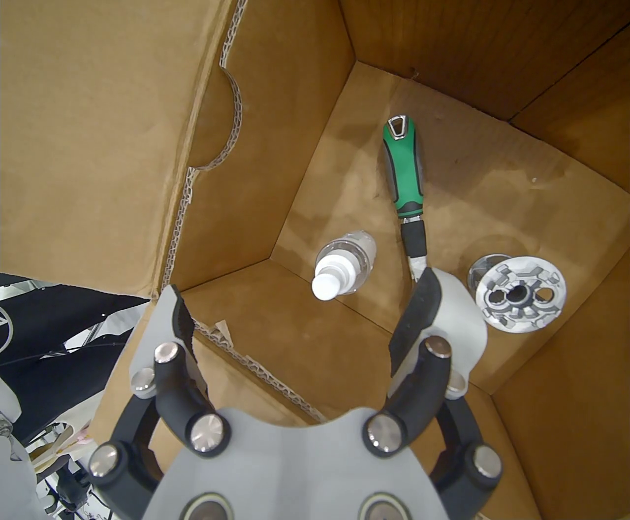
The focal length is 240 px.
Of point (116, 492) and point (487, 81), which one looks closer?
point (116, 492)

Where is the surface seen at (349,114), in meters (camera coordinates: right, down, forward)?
(0.042, -0.142, 0.232)

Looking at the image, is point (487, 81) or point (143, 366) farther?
point (487, 81)

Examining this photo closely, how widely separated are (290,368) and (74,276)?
140 mm

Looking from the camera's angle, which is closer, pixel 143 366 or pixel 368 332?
pixel 143 366

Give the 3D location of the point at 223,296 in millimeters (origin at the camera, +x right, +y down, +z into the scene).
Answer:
(-67, 32, 191)

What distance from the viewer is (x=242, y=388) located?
0.141m

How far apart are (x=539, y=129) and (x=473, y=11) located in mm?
115

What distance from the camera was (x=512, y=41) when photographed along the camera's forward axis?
11.0cm

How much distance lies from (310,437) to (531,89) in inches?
8.72

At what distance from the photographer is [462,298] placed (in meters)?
0.080

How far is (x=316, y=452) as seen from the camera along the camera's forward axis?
56mm

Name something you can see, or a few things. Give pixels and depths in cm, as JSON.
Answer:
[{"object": "white cap", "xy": [345, 265], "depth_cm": 14.3}, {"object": "round metal disc", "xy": [516, 293], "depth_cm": 17.1}]

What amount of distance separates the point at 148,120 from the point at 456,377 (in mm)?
167

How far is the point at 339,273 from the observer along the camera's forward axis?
136 millimetres

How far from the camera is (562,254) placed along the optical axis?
0.627ft

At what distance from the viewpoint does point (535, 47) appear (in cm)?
10.5

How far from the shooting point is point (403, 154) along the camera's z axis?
0.199 meters
